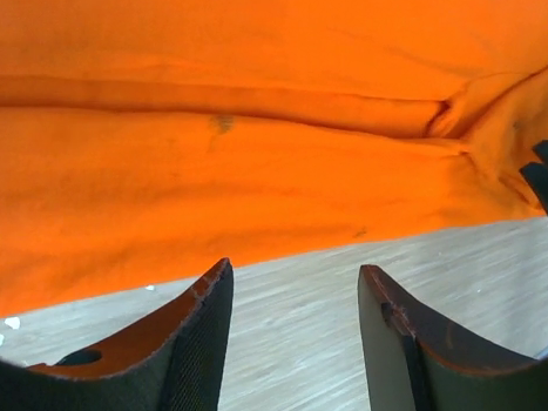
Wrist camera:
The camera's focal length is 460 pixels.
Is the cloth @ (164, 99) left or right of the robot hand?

left

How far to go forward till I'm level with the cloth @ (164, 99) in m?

0.107 metres

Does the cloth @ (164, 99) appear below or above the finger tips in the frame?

above

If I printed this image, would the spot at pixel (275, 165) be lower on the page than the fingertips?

no

